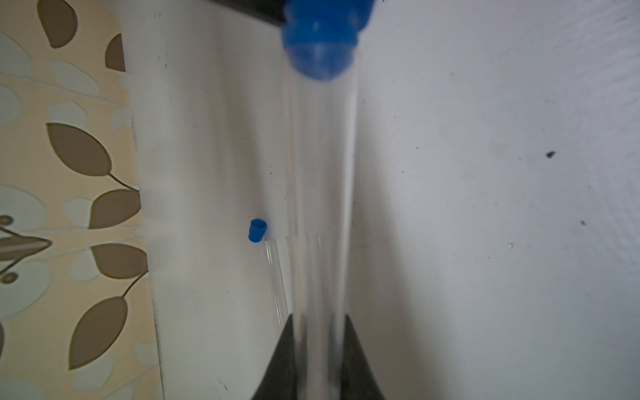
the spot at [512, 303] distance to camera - 4.5 inches
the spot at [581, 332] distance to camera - 4.0 inches
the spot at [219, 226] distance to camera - 11.3 inches
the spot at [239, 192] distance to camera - 10.1 inches
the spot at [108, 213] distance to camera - 18.2 inches
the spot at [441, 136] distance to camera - 5.1 inches
